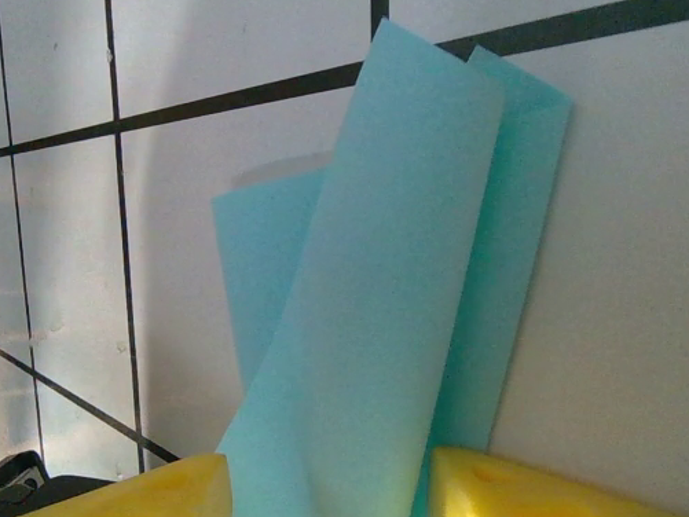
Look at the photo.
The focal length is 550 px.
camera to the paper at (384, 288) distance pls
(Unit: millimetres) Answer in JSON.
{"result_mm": 87}
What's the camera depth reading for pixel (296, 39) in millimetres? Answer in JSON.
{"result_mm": 109}
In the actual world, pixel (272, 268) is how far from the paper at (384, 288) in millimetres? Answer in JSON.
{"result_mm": 39}
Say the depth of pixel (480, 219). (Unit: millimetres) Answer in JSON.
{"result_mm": 85}
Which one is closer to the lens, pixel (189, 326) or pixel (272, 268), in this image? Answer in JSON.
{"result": "pixel (272, 268)"}
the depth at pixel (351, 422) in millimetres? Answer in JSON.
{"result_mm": 92}
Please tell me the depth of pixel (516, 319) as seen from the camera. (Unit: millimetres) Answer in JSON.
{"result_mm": 84}
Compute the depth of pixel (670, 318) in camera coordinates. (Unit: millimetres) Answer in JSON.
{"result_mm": 70}
